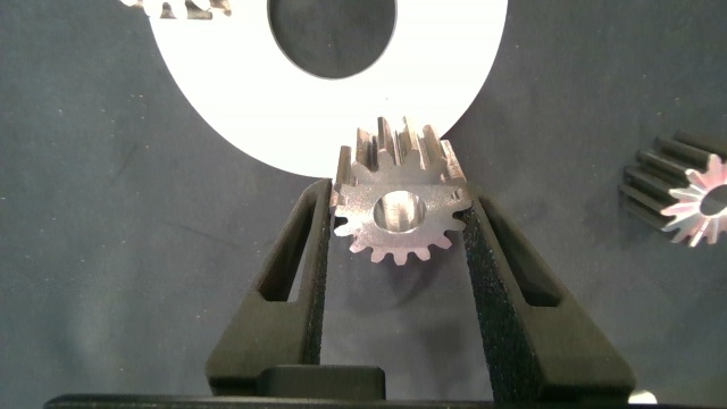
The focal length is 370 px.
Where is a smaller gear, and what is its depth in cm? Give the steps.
Pixel: (675, 185)
Endpoints: (673, 139), (673, 241)
Apparent size = 241 − 139 = 102 px
True size ≈ 5.0 cm
Depth = focal length × true size / apparent size = 370 × 5.0 / 102 = 18.1 cm
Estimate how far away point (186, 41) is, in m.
0.142
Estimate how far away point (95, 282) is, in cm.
19.4
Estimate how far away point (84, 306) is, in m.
0.200
